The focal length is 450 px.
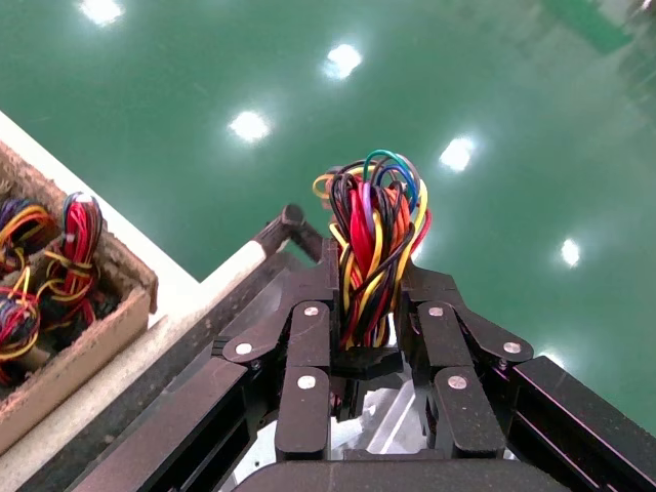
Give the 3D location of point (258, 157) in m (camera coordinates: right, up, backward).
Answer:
(-0.270, 0.346, -1.757)

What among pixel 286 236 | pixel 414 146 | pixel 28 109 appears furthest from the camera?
pixel 414 146

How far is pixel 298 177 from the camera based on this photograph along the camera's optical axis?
1792mm

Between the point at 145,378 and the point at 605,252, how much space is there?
216.2 centimetres

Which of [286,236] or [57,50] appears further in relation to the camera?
[57,50]

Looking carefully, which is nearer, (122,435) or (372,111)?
(122,435)

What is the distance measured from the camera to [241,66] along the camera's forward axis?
195.2 centimetres

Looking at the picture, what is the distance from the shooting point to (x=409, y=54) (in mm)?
2440

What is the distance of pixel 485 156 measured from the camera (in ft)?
6.915

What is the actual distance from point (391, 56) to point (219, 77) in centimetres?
98.6

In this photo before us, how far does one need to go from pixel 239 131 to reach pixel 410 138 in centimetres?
79.0

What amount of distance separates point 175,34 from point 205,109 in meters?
0.403

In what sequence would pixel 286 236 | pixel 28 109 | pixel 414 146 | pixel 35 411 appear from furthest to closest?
1. pixel 414 146
2. pixel 28 109
3. pixel 286 236
4. pixel 35 411

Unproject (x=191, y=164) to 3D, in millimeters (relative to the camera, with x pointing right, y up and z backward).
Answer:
(-493, 294, -1623)

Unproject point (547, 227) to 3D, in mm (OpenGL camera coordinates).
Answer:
(988, 85, -1987)

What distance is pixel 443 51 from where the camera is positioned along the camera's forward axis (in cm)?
253.1

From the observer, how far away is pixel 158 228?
146.3 centimetres

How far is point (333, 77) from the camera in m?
2.151

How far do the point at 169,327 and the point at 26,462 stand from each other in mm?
151

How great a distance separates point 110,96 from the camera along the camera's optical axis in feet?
5.300

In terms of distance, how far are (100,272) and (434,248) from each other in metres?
1.449

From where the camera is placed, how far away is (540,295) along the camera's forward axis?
69.58 inches

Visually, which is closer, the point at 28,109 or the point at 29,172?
the point at 29,172
